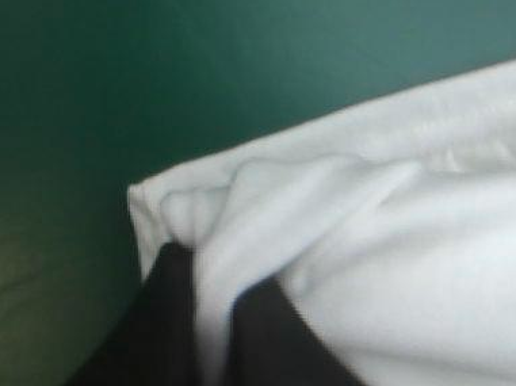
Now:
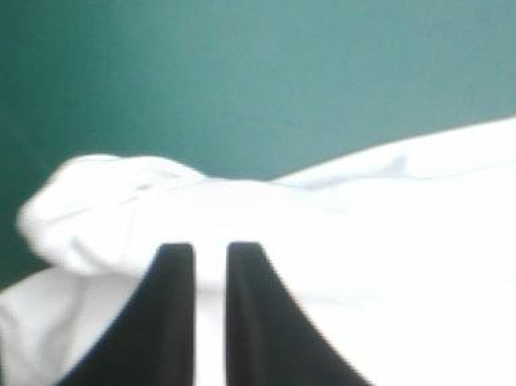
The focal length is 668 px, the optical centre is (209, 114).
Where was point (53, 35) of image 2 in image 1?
out of view
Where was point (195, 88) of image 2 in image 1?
out of view
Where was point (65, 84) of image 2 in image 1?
out of view
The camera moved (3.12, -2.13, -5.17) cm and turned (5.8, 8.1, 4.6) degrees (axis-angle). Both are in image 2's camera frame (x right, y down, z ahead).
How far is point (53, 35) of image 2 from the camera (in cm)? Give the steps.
Same point in image 1: out of view, so can't triangulate
Depth by eye ≈ 25.6 cm
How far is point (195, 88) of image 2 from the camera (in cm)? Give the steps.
Same point in image 1: out of view, so can't triangulate
Depth by eye ≈ 25.3 cm
